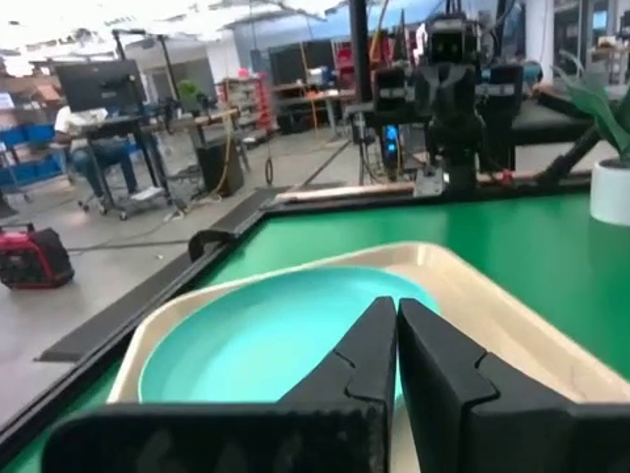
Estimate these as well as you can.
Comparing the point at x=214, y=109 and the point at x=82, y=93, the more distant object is the point at x=214, y=109.
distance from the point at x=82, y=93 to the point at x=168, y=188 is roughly one hundred fourteen centimetres
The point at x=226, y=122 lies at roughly four hundred sixty-four centimetres from the camera.
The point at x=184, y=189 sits four hundred thirteen centimetres from the camera.
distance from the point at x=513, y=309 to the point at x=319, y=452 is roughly thirty-six centimetres
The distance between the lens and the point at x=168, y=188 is four hundred thirteen centimetres.
